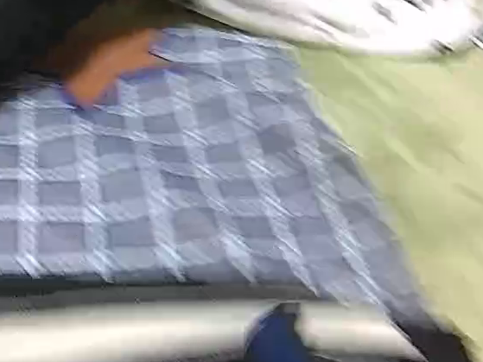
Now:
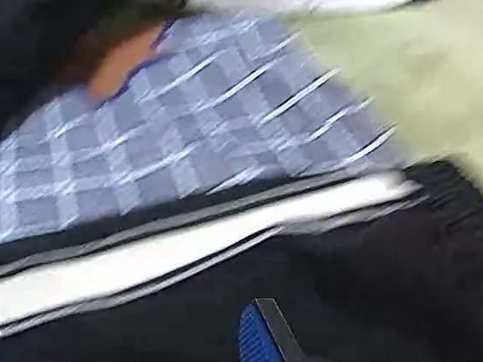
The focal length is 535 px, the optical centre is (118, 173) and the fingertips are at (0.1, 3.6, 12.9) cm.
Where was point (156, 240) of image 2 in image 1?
[127, 313]
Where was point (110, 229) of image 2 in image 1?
[77, 283]
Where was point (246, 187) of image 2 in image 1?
[238, 285]
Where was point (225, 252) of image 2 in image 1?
[201, 356]
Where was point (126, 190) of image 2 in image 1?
[96, 231]
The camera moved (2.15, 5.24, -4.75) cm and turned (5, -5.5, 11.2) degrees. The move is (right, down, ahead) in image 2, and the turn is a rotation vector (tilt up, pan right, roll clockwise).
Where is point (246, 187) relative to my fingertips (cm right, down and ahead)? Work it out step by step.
In image 1: (238, 285)
Lens distortion: small
With the camera's turn undone = (238, 285) rotated by (-5, 5.5, -11.2) degrees = (322, 306)
Parallax in y = 306 - 187 = 119 px
Pixels from centre = 306 - 173 = 133 px
Depth = (focal length * move down - pixels from centre * move ahead) / parallax = (535 * 5.24 - 133 * (-4.75)) / 119 = (2803.4 - (-631.75)) / 119 = 3435.15 / 119 = 28.9 cm
Right of the camera: about 7.1 cm
Down from the camera: about 0.8 cm
Offset = (right, down, depth) - fingertips = (7.1, 0.8, 28.9) - (0.1, 3.6, 12.9) = (7.0, -2.8, 16.0) cm
Is that point where the fingertips would close? no
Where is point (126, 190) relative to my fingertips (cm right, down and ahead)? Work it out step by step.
In image 1: (96, 231)
Lens distortion: small
With the camera's turn undone = (96, 231) rotated by (-5, 5.5, -11.2) degrees = (164, 277)
Parallax in y = 277 - 190 = 87 px
Pixels from centre = 277 - 173 = 104 px
Depth = (focal length * move down - pixels from centre * move ahead) / parallax = (535 * 5.24 - 104 * (-4.75)) / 87 = (2803.4 - (-494)) / 87 = 3297.4 / 87 = 37.9 cm
Right of the camera = (x - centre x) * depth / focal length = (126 - 118) * 37.9 / 535 = 0.6 cm
Down from the camera = (y - centre y) * depth / focal length = (190 - 173) * 37.9 / 535 = 1.2 cm
Offset = (right, down, depth) - fingertips = (0.6, 1.2, 37.9) - (0.1, 3.6, 12.9) = (0.5, -2.4, 25.0) cm
Is that point where the fingertips would close? no
